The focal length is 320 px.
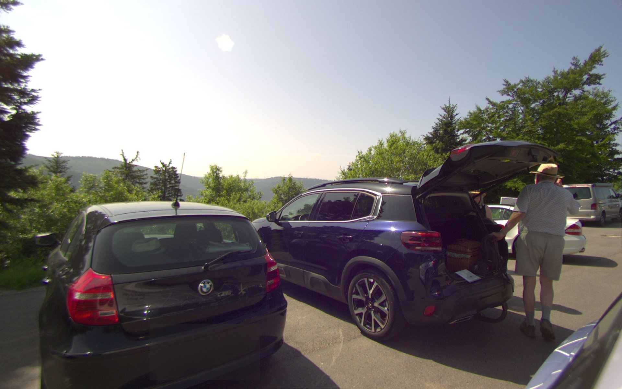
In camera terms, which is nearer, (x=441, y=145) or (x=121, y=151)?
(x=441, y=145)

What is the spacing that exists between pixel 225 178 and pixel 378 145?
994 centimetres

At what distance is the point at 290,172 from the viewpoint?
3363 cm

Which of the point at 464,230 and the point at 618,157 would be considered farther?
the point at 618,157

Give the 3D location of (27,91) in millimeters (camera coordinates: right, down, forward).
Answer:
(-7648, -2614, 8793)

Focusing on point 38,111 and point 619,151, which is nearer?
point 38,111

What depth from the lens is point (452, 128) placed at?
76.2 feet

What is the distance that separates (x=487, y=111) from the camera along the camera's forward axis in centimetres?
2176

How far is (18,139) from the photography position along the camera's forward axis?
8.18 metres

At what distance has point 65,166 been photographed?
21.2 m

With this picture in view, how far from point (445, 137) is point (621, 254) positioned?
615 inches

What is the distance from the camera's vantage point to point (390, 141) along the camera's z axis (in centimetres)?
2243

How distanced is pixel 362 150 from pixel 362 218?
18205 millimetres

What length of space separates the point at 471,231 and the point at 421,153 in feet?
62.9

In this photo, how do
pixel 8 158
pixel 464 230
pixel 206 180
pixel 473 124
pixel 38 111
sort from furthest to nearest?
pixel 473 124 → pixel 206 180 → pixel 38 111 → pixel 8 158 → pixel 464 230

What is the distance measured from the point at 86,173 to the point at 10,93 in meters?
9.64

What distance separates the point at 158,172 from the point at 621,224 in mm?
61344

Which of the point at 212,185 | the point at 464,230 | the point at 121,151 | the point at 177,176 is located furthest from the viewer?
the point at 177,176

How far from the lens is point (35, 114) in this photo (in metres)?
9.31

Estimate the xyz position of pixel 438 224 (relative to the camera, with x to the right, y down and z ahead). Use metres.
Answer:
(1.82, 0.45, 4.45)

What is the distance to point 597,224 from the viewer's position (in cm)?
1531

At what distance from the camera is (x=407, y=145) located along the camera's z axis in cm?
2086

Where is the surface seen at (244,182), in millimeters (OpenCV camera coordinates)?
(-3891, -506, 19896)
